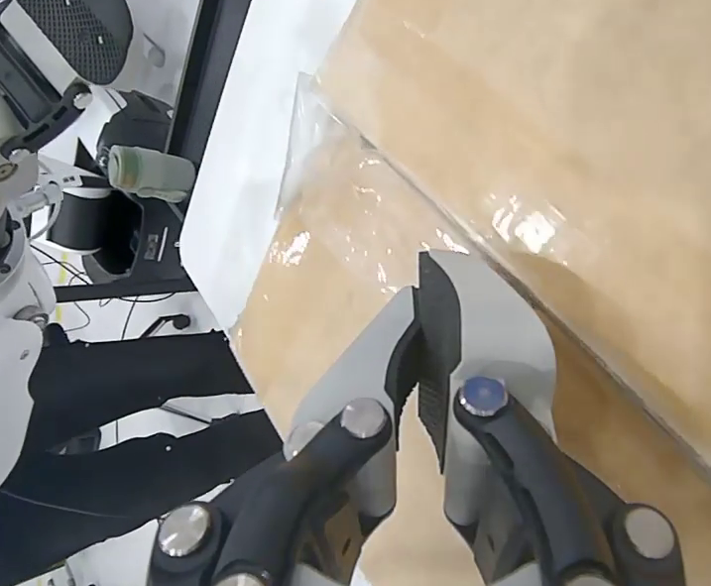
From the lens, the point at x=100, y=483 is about 839 millimetres away.
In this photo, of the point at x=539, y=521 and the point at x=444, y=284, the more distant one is the point at x=444, y=284.
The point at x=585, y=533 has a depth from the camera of 63 millimetres.
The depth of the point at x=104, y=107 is 1434 millimetres.
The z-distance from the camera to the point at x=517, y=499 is 69 millimetres.
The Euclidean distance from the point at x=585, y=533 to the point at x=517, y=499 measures 10 millimetres.
